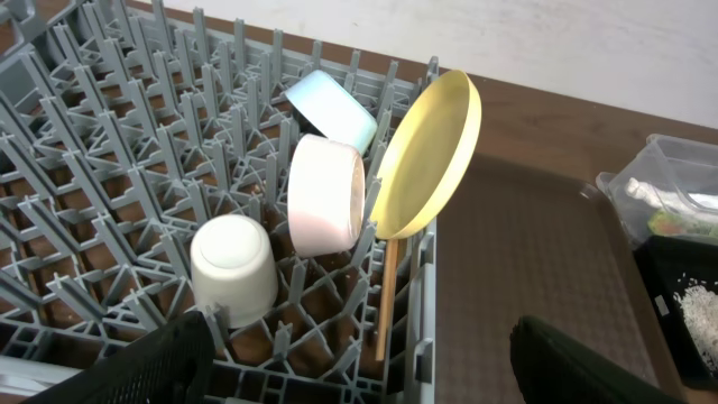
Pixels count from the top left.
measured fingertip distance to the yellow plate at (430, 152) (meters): 0.325
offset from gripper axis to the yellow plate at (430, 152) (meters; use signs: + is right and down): 0.074, 0.054
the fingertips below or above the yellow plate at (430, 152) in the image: below
